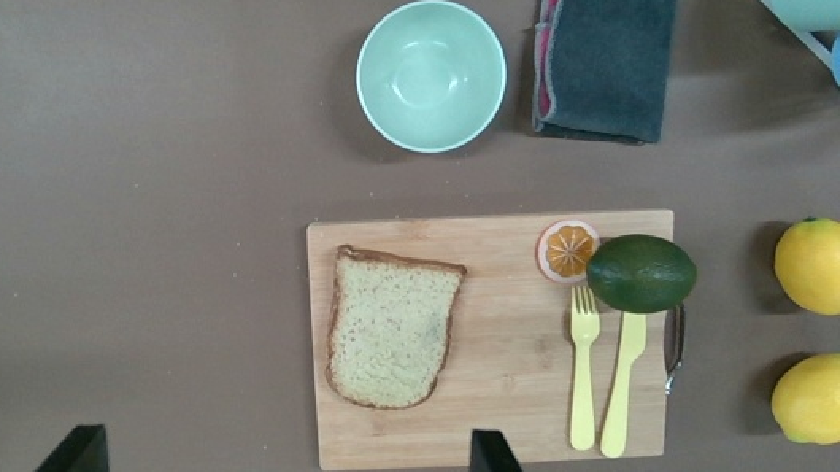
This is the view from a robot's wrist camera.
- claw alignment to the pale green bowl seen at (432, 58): right by 9.7 centimeters, up by 15.5 centimeters
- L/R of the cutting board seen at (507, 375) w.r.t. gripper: right
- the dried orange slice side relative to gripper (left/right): right
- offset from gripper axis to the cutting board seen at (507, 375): right by 17.4 centimeters, down by 13.1 centimeters
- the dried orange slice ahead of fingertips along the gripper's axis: 38.0 centimeters
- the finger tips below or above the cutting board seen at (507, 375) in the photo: below
